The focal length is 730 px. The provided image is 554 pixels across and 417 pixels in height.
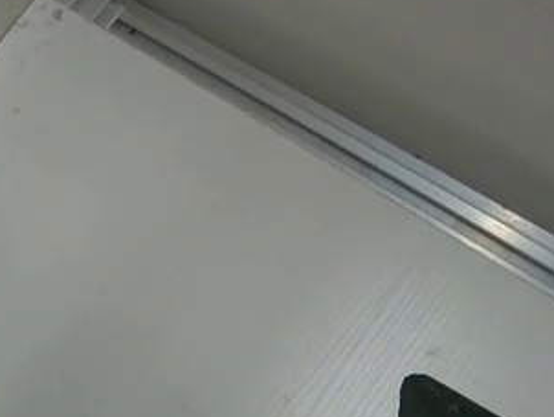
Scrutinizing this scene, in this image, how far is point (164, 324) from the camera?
0.47 metres

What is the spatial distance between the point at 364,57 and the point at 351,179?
0.07m

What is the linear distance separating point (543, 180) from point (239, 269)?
192mm

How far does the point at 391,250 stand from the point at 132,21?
284 mm

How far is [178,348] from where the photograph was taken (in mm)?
465

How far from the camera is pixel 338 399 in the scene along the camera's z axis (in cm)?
42.8

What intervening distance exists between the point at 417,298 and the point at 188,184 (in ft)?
0.58

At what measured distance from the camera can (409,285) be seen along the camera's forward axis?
1.465ft

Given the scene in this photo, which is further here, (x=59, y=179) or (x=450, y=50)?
(x=59, y=179)

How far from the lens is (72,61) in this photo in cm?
57.9

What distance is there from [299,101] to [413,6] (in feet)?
0.52

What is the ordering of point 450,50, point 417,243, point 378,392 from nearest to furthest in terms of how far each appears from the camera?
point 450,50 < point 378,392 < point 417,243

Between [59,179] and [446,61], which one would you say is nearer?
[446,61]

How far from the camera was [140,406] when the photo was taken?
455 millimetres

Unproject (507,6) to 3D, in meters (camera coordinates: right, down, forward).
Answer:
(0.098, -0.085, 0.332)

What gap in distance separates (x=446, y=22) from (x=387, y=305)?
16.5 cm

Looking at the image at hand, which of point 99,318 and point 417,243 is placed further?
point 99,318

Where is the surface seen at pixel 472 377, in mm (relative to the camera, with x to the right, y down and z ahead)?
(112, 97, 417)

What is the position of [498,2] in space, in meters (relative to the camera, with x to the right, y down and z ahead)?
(0.095, -0.088, 0.335)

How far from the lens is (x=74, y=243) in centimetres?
51.4

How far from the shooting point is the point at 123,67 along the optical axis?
1.850 ft

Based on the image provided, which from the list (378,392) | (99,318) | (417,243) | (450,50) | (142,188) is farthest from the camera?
(142,188)

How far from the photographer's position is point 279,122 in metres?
0.52
